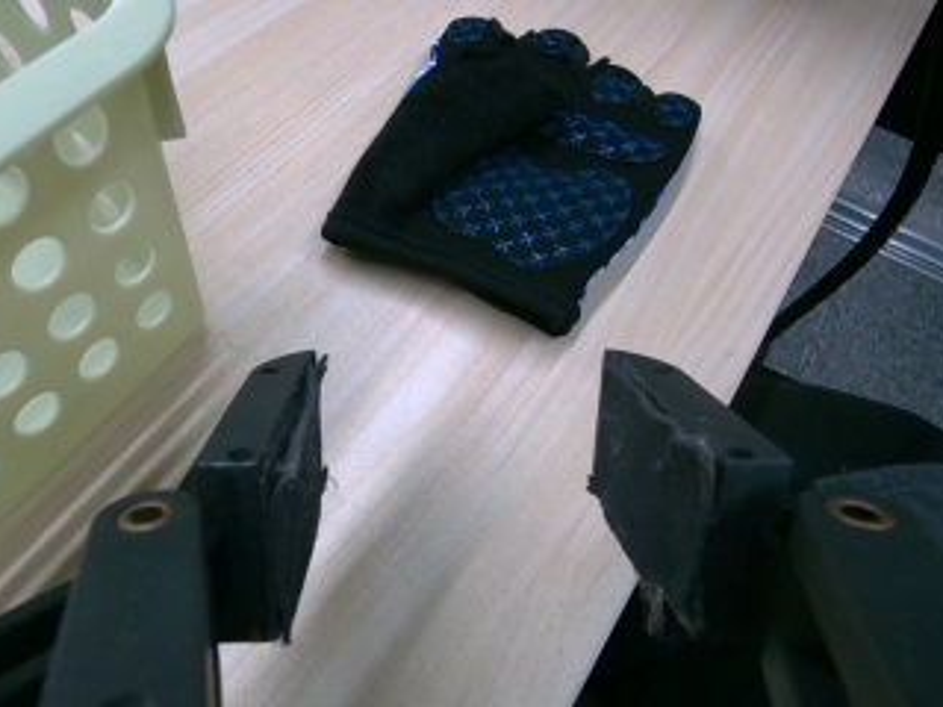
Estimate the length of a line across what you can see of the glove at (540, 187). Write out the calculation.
Real span ≈ 7.4 cm
Endpoints: (400, 110), (630, 236)
Apparent span = √((630 - 400)² + (236 - 110)²) = 262 px
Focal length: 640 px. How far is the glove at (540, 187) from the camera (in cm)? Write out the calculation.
Distance = focal length × real span / apparent span = 640 × 7.4 / 262 = 18.1 cm
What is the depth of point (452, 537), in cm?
13.5
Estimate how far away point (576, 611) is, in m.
0.129
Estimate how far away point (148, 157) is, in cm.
10.8
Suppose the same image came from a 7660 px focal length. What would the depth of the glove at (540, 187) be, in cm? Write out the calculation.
Distance = focal length × real span / apparent span = 7660 × 7.4 / 262 = 216.4 cm
